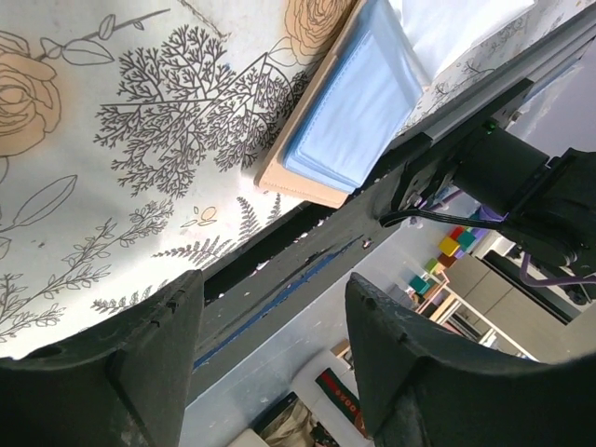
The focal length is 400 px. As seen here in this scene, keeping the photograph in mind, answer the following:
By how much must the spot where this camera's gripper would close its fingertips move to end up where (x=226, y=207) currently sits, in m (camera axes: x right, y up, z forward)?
(-0.021, 0.027, 0.025)

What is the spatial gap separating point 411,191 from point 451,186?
0.499ft

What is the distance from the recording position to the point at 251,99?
142 mm

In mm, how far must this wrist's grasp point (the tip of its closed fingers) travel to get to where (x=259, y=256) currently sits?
86

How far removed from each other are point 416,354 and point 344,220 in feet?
0.702

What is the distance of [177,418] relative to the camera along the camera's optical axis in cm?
10.9

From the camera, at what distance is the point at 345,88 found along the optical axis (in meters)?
0.159

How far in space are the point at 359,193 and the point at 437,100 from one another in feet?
0.267

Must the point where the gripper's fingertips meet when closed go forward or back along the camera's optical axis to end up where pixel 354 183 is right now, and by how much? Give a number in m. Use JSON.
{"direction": "forward", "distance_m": 0.080}

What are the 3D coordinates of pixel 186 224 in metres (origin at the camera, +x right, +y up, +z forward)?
(-0.045, -0.001, 0.161)

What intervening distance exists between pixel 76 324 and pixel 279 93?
118mm

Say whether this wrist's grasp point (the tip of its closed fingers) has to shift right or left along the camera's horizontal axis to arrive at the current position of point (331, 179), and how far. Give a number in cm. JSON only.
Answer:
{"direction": "right", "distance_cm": 2.7}

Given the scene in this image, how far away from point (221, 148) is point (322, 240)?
15.1 centimetres

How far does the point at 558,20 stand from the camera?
1.183 ft

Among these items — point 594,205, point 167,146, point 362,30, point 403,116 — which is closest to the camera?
point 167,146

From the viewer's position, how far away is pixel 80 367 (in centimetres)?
5.6

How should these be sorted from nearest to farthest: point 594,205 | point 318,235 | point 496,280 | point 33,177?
point 33,177
point 318,235
point 594,205
point 496,280

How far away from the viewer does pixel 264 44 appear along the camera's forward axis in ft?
0.427

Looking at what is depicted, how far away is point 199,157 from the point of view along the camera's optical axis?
5.56 inches

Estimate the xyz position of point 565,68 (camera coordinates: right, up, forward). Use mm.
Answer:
(336, 195, 519)

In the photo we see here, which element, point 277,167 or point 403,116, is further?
point 403,116

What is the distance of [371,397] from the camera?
0.107 meters

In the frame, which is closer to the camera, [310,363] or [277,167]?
[277,167]

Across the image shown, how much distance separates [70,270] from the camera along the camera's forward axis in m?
0.130

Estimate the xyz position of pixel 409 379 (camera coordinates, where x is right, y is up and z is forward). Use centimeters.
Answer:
(2.1, -2.9, 7.6)

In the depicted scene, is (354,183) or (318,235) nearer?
(354,183)

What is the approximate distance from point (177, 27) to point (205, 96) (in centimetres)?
2.5
